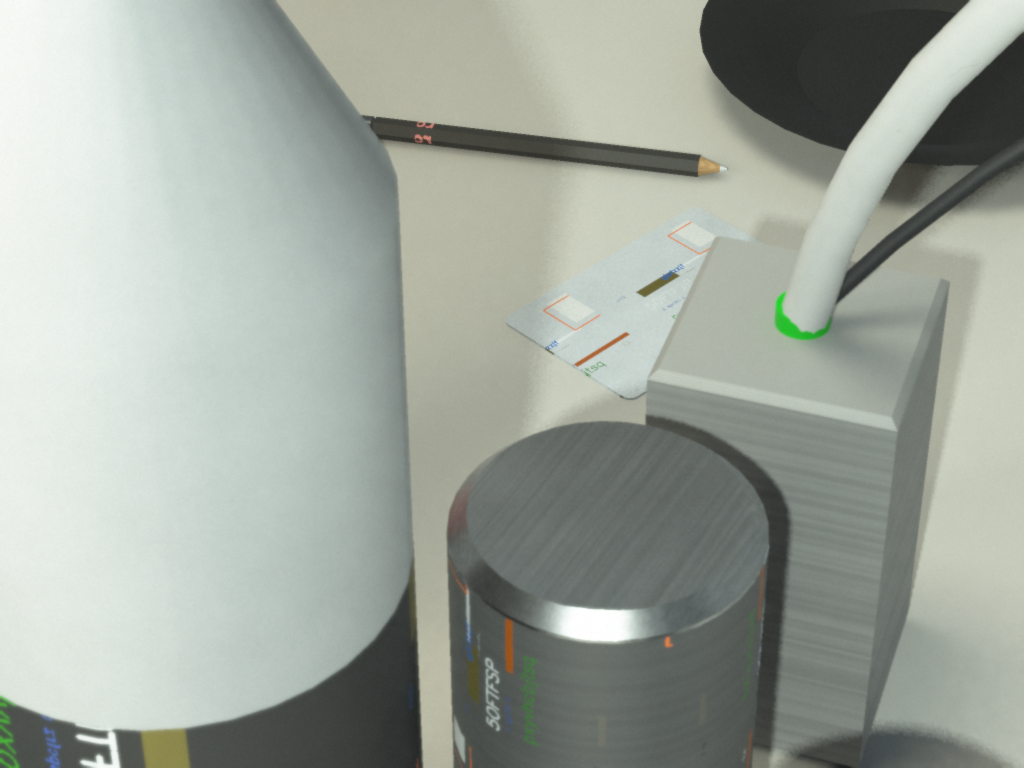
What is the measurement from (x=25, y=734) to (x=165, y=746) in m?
0.026

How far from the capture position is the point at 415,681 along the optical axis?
477mm

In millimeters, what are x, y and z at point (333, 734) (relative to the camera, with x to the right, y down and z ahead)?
(-31, 62, 447)

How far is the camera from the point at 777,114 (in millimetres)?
826

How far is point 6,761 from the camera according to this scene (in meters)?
0.447

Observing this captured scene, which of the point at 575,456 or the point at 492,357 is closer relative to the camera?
the point at 575,456

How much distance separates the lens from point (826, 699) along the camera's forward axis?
0.615 meters

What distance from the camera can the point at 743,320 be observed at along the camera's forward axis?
58.6 cm

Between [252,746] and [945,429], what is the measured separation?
1.119 ft

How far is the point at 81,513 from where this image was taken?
1.307ft

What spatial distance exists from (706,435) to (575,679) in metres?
0.091

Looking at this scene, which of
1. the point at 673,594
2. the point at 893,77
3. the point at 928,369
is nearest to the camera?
the point at 673,594

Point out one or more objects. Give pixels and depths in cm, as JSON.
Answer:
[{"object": "pencil", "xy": [542, 147], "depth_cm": 83.3}]

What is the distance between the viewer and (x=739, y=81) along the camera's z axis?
2.762ft

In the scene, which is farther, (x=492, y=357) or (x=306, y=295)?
(x=492, y=357)

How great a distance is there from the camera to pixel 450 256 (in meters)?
0.796

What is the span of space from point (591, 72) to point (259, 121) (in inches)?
19.81

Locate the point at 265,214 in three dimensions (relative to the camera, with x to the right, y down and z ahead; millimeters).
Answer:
(-37, -26, 385)
